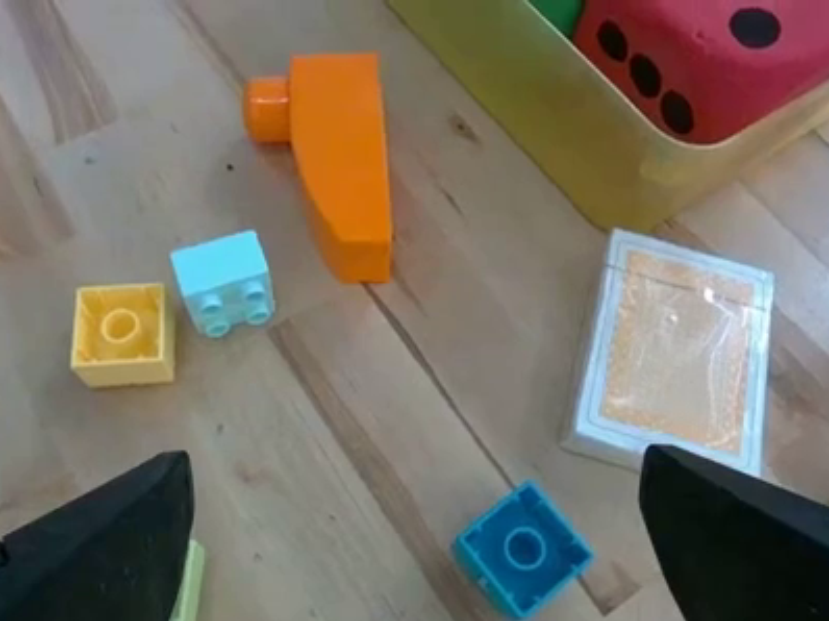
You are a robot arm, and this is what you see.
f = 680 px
In a swap of the card near x=675, y=342 and the pale blue block near x=223, y=282, is the card near x=675, y=342's trip across the image toward the right or left?
(a) right
(b) left
=> b
Would the pale blue block near x=223, y=282 sit on the right once the photo is rotated through 180 degrees?
(a) no
(b) yes
=> b
If you were moving the card near x=675, y=342 instead, would you move it right or left, as the camera sees it, to put it dead centre?
(a) left
(b) right
=> a
If rows were numbered upward starting from the bottom edge, which of the pale blue block near x=223, y=282 or the orange block near x=330, y=155 would be in a lower-numbered row?
(a) the orange block
(b) the pale blue block
=> b
